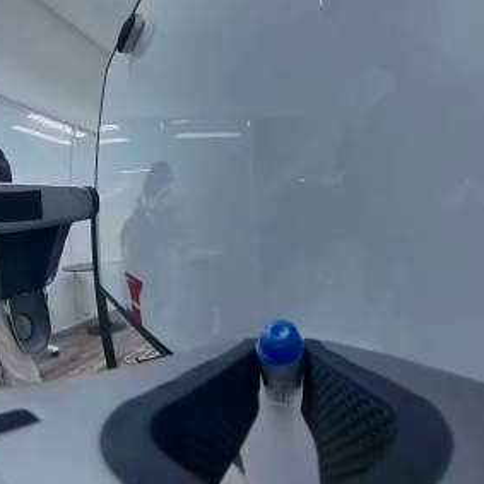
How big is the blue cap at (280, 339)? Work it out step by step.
True size ~ 1.7 cm
Endpoints: (280, 320), (280, 365)
Size in the image = 365 - 320 = 45 px
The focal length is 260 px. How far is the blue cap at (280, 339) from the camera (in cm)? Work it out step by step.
Depth = focal length * true size / size in the image = 260 * 1.7 / 45 = 9.8 cm
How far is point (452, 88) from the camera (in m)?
0.109
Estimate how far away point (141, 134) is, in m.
0.438
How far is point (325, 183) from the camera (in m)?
0.165
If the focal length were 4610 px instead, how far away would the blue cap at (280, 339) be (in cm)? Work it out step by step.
Depth = focal length * true size / size in the image = 4610 * 1.7 / 45 = 174.2 cm
